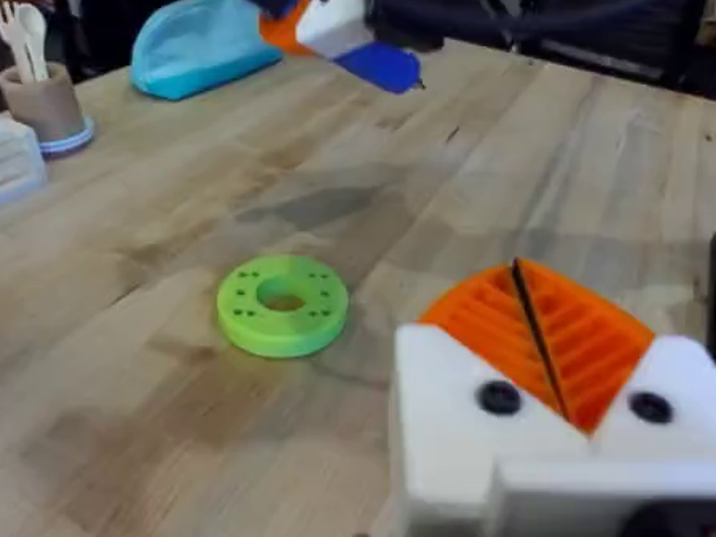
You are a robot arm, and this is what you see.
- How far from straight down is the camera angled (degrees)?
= 51
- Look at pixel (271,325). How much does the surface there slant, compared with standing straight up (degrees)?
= 87
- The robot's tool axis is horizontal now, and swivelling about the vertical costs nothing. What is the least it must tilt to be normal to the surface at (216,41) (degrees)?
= 32
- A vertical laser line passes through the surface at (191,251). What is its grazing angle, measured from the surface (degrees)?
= 90
